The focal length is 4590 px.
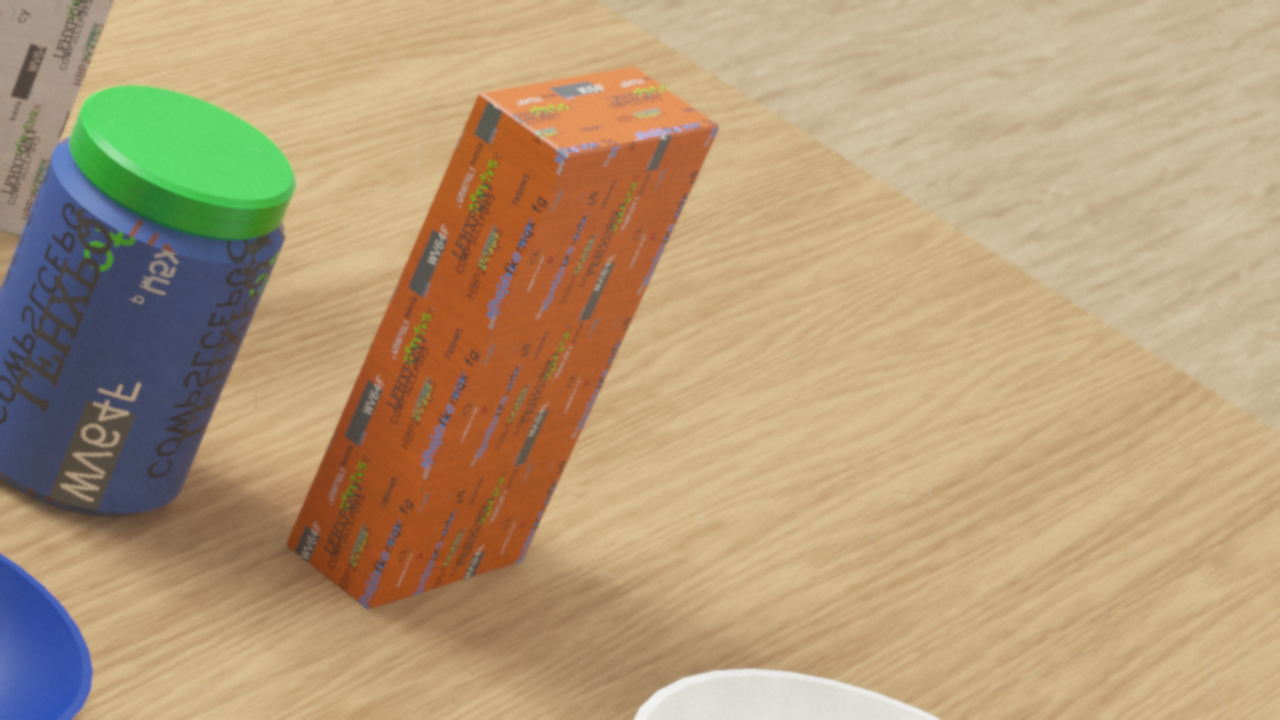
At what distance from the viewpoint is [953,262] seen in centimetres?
191.7

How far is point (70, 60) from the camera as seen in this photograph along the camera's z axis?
1570 millimetres

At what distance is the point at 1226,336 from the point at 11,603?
329.0cm

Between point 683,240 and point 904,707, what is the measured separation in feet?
1.275

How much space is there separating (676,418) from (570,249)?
0.837 ft

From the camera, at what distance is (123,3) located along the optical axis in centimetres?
181.0

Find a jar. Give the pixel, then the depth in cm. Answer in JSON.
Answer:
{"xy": [133, 297], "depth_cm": 141.2}

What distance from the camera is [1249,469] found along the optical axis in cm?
185.2

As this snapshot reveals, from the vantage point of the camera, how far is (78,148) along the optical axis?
141.6 cm

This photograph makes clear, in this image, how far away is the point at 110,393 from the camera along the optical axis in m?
1.427

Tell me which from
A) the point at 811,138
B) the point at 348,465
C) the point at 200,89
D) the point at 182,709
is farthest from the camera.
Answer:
the point at 811,138

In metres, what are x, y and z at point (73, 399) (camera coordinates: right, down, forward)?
(-0.176, 0.012, 1.428)

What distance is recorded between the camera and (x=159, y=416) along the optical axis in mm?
1437

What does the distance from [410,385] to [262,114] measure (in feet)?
1.136

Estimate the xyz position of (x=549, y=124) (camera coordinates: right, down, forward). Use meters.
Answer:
(-0.028, -0.073, 1.416)

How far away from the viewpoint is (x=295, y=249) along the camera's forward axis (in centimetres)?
168.0

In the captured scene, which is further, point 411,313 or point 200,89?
point 200,89

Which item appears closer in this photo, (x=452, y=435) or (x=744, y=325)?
(x=452, y=435)
